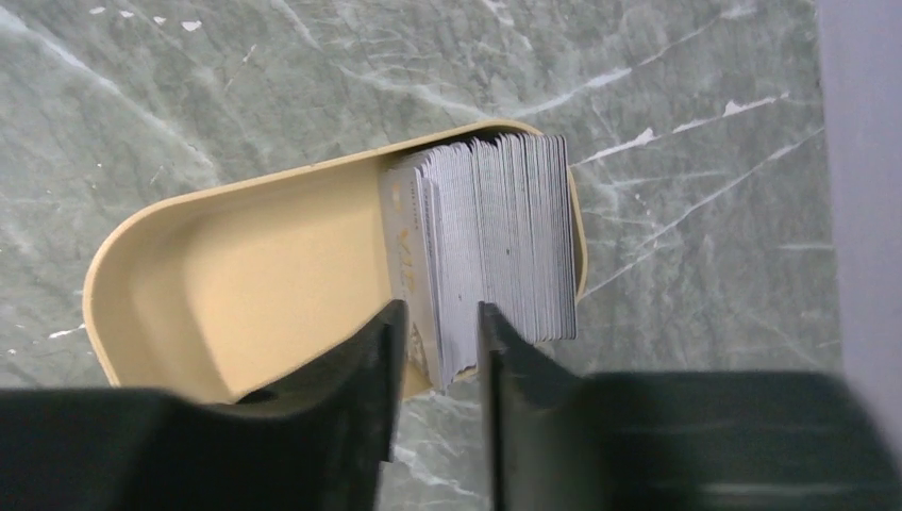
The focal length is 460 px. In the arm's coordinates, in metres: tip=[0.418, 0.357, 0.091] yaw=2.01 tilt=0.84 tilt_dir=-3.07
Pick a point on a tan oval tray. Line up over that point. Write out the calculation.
Tan oval tray: pixel (236, 281)
Going straight down, the gripper lands at: (418, 296)
Error right in the picture ~ -0.066 m
Error up in the picture ~ 0.001 m
Picture right, in the arm's axes = (cos(yaw), sin(yaw)) = (cos(2.01), sin(2.01)) = (-0.425, 0.905)
Picture up, in the arm's axes = (-sin(yaw), cos(yaw)) = (-0.905, -0.425)
Move = error right * picture right + error up * picture up = -0.066 * (-0.425, 0.905) + 0.001 * (-0.905, -0.425) = (0.027, -0.060) m
Goal = tip + move = (0.418, 0.357) + (0.027, -0.060) = (0.445, 0.297) m
Length of the move = sqrt(0.027**2 + (-0.060)**2) = 0.066 m
Lined up to begin with (within 0.02 m)? 0.066 >= 0.02, so no
